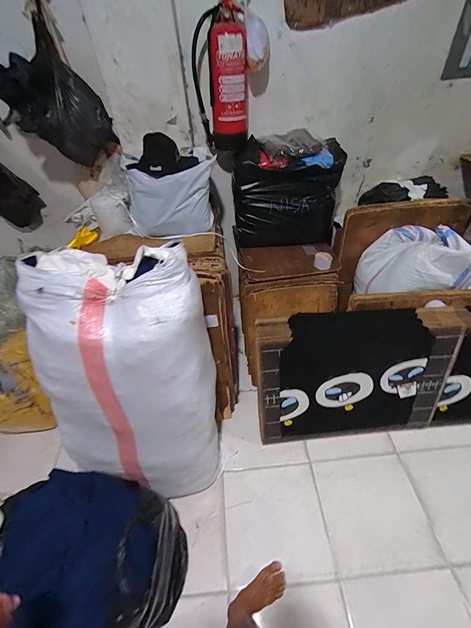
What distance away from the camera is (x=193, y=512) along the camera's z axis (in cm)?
126.2

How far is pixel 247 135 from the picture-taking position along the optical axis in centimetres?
145.9

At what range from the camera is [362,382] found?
1285mm

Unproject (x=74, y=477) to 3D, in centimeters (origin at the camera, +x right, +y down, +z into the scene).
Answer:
(-53.0, 53.9, 98.7)

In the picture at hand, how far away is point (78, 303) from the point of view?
34.14 inches

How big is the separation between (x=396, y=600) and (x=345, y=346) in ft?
2.88

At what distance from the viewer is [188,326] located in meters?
0.88

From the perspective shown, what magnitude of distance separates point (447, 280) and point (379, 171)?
0.84 m

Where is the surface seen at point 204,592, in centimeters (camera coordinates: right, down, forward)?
(-11.3, 99.6, 107.4)

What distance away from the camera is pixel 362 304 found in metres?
1.27

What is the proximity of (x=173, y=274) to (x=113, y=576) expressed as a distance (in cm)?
81.5

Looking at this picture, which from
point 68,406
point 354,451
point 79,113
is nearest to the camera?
point 68,406

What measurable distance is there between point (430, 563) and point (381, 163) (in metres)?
1.88

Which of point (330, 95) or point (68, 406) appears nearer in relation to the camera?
point (68, 406)

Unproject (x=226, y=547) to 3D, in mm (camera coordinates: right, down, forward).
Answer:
(-36, 909, 1167)

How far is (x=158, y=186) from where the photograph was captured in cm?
121.5

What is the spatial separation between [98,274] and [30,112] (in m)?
0.88

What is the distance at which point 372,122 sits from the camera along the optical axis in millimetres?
1546

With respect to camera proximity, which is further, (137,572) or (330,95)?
(330,95)

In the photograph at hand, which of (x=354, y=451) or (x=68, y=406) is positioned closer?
(x=68, y=406)

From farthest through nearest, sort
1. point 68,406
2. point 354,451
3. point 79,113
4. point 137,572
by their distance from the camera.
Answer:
point 354,451 → point 79,113 → point 68,406 → point 137,572

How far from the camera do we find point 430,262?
125.0 cm

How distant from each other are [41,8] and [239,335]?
1726 mm
